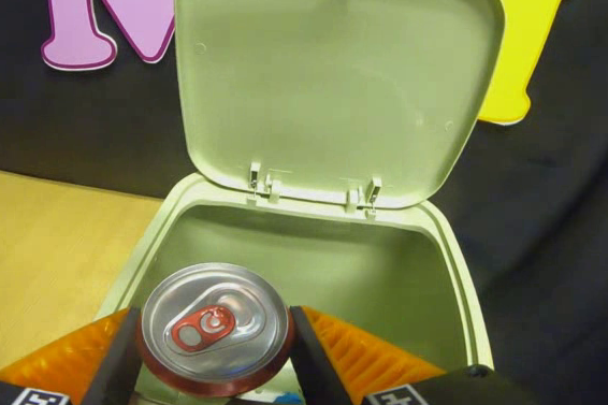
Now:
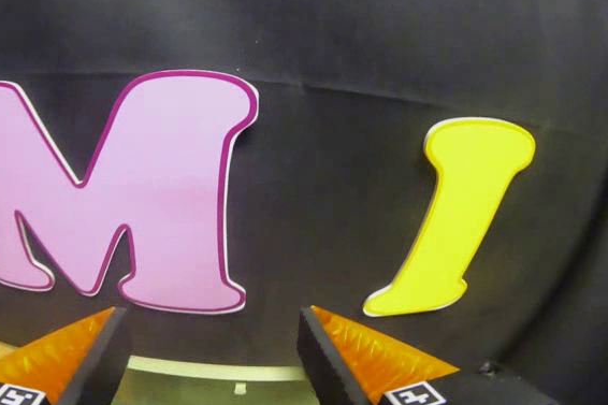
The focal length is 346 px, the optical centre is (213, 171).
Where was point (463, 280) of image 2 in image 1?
[526, 96]
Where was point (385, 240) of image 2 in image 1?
hidden
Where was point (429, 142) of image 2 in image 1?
out of view
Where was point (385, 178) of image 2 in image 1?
out of view
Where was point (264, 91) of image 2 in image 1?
out of view
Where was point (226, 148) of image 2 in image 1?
out of view
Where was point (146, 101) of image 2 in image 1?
out of view
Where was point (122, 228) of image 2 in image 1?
out of view
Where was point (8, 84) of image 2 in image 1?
out of view
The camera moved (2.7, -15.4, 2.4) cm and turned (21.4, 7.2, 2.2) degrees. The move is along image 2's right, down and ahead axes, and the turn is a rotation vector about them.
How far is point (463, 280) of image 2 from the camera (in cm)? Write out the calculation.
Match in image 1: (526, 96)
Lens distortion: too large to triangulate
Depth: about 33.1 cm
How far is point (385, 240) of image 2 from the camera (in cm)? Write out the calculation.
Match in image 1: hidden, so can't triangulate
Depth: about 31.7 cm
